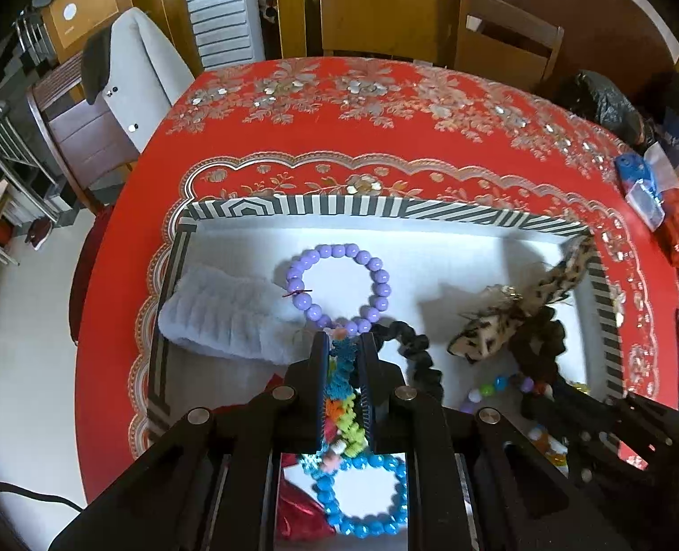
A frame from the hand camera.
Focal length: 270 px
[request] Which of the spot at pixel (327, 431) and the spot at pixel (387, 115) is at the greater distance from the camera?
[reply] The spot at pixel (387, 115).
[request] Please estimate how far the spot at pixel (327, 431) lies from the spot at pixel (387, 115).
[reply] 11.5in.
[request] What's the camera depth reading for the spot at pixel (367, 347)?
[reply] 4.2in.
